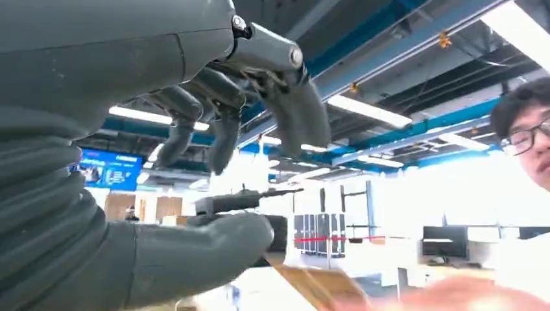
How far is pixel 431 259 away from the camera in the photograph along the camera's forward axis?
7.754ft

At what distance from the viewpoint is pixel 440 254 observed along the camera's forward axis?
230.6 cm
